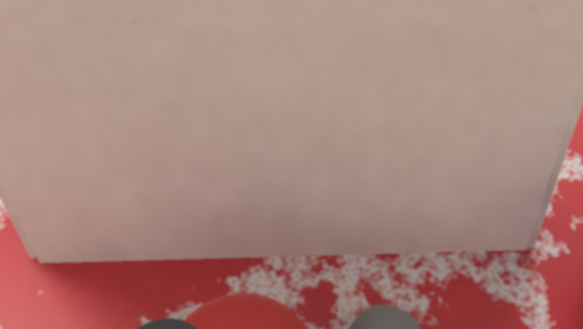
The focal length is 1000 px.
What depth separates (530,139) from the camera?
51.2 cm

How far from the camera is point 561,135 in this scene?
0.509m

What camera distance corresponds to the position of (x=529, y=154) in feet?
1.718

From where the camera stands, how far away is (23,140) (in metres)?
0.509

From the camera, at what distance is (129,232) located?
1.926 ft

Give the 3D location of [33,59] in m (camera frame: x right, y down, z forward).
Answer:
(-0.116, -0.047, 0.456)

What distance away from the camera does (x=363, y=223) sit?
0.581 m

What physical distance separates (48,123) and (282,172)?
123mm

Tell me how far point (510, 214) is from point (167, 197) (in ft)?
0.641

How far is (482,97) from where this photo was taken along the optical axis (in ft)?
1.581

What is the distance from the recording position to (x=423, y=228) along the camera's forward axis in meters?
0.587

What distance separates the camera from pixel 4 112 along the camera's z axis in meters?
0.489

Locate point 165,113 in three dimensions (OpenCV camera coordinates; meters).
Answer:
(-0.061, -0.025, 0.491)

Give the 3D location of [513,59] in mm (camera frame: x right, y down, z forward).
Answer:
(102, -48, 458)
